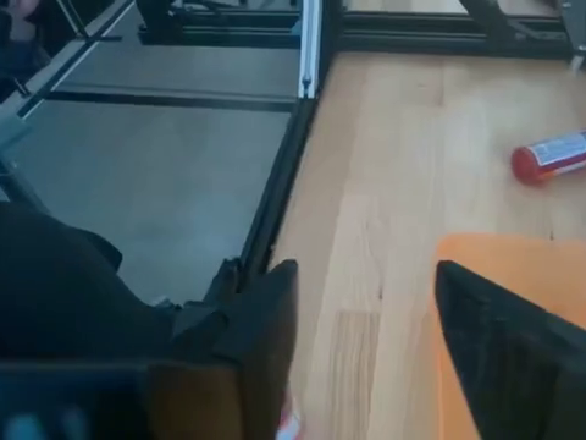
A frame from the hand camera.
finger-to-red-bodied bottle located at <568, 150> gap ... 32.8 cm.
